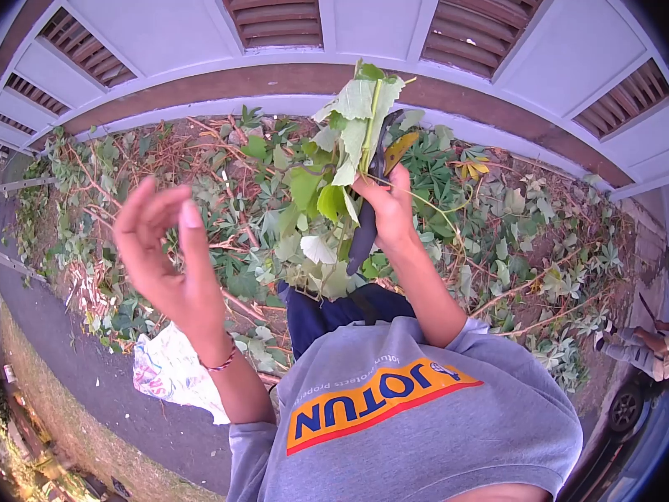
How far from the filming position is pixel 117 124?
1.308 m

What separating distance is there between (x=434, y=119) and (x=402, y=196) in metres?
1.295

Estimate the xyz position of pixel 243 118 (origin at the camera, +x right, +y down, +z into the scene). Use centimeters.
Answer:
(-55.3, -81.7, 136.3)

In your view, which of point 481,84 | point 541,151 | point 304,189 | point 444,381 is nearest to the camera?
point 444,381

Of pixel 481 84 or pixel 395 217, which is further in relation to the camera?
pixel 481 84

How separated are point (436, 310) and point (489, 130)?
1.430 m

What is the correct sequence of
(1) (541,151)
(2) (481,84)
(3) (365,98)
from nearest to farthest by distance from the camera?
(3) (365,98) < (2) (481,84) < (1) (541,151)

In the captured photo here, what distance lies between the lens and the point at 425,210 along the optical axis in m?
1.291

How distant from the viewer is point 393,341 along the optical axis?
323 mm

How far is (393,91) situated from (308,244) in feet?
0.750

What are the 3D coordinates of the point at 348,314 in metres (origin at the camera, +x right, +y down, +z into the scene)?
(0.029, 0.132, 0.524)

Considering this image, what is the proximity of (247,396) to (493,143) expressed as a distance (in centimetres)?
176.1

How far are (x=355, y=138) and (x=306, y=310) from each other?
49.5 centimetres

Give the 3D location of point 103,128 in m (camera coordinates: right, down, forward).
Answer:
(-1.896, -1.029, 1.284)

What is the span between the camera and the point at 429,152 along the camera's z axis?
1.347m

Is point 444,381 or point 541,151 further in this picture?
point 541,151

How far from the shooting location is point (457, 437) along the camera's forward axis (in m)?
0.158

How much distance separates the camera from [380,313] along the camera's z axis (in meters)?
0.460

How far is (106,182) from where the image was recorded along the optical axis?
1352 mm

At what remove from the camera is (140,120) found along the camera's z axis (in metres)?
1.293

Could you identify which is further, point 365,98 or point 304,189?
point 304,189

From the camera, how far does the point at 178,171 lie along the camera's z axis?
4.682 ft

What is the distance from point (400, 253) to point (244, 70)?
4.134ft
